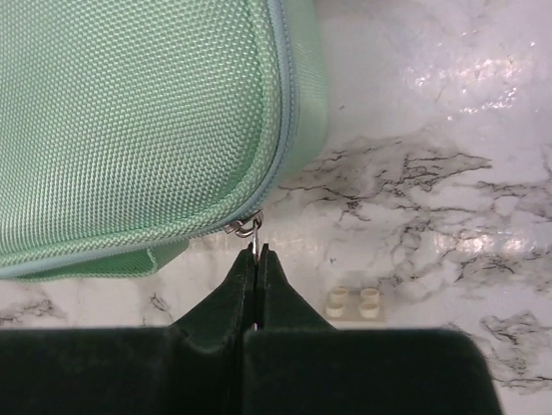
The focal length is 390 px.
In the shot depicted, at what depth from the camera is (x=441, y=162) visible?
18.8 cm

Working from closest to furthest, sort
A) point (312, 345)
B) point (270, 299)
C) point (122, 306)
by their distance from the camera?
point (312, 345) < point (270, 299) < point (122, 306)

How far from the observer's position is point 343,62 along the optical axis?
189 mm

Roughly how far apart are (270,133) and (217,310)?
0.148 ft

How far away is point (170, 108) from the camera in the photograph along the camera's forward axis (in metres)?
0.102

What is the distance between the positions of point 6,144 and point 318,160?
135mm

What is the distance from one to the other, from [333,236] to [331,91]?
7.4 centimetres

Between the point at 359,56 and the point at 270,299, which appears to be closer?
the point at 270,299

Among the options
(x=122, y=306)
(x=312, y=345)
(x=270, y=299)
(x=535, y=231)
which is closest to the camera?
(x=312, y=345)

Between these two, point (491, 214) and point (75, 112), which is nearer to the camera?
point (75, 112)

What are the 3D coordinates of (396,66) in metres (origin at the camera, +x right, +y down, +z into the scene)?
(0.057, -0.066, 0.184)

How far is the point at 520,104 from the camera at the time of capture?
0.174 m

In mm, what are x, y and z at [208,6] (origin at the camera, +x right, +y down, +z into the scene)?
(-17, -50, 97)

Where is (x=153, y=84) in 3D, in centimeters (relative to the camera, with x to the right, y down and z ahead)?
(-3.2, -3.2, 10.2)

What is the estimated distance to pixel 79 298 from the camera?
265mm

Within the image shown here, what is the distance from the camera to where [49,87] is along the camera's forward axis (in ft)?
0.355

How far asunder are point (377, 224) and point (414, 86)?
0.069 metres

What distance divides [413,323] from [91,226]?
169 mm

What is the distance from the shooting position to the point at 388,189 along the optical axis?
19.7 cm

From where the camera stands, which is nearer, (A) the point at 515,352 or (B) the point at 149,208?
(B) the point at 149,208

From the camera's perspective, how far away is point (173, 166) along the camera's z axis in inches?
4.14

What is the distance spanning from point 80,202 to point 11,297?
9.17 inches

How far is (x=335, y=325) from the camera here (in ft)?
0.611
